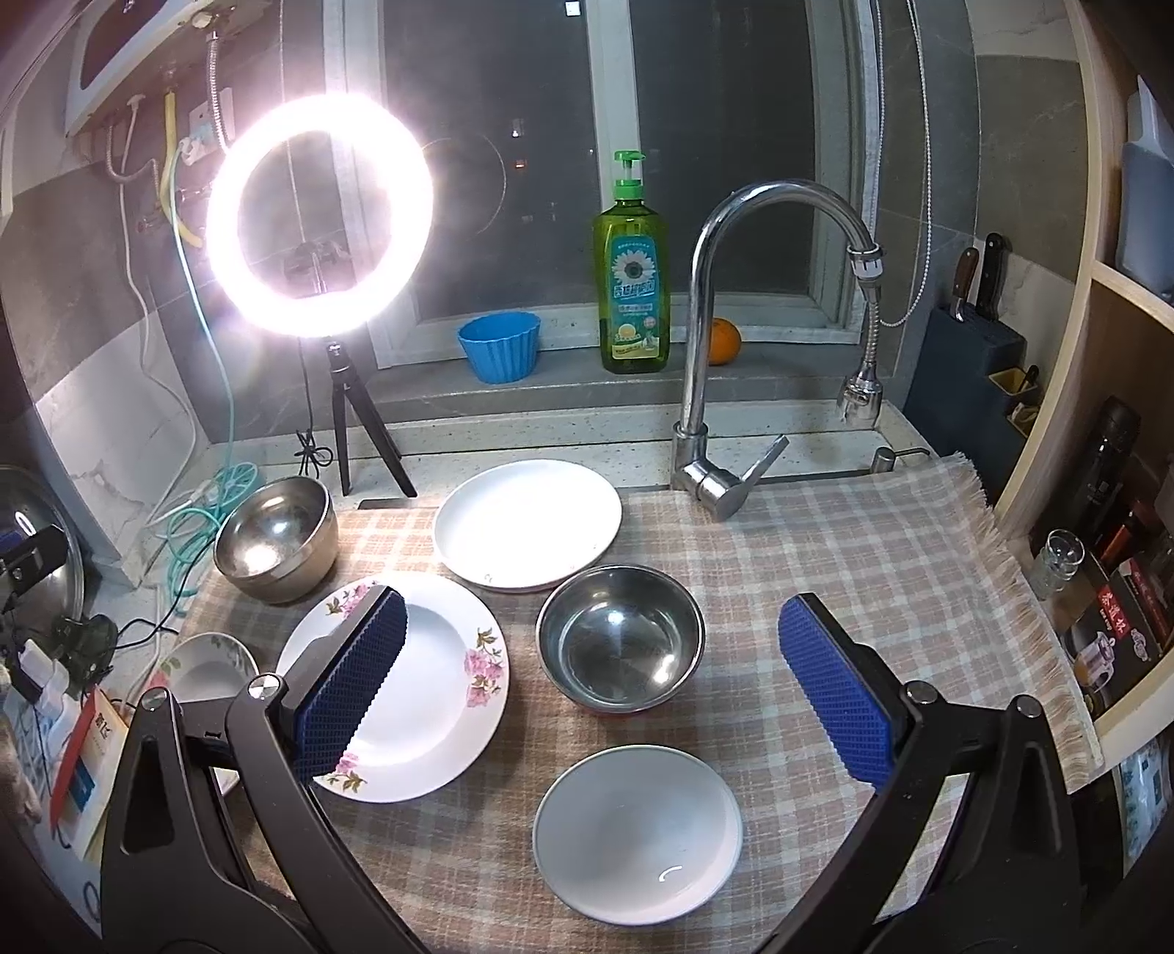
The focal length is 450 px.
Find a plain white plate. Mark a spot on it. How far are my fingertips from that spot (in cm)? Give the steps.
Where the fingertips would meet: at (593, 588), depth ≈ 12.9 cm
Plain white plate: at (527, 523), depth ≈ 45.1 cm
Forward = object depth - fingertip depth = 45.1 - 12.9 = 32.2 cm
Right of the fingertips ≈ -6.4 cm
Down from the fingertips ≈ 2.4 cm
Straight-line distance = √(forward² + right² + down²) = √(32.2² + (-6.4)² + 2.4²) = 32.9 cm
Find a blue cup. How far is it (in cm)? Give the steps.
Location: (501, 347)
Opposite edges: (461, 347), (539, 347)
Size in the image = 539 - 461 = 78 px
Real size ≈ 10.2 cm
Distance = focal length · real size / size in the image = 450 · 10.2 / 78 = 58.8 cm
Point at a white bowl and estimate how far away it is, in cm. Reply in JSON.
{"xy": [637, 834], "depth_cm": 20.7}
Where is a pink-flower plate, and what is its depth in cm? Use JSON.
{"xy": [419, 698], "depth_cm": 29.5}
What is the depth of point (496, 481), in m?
0.480
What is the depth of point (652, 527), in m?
0.434
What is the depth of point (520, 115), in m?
0.476
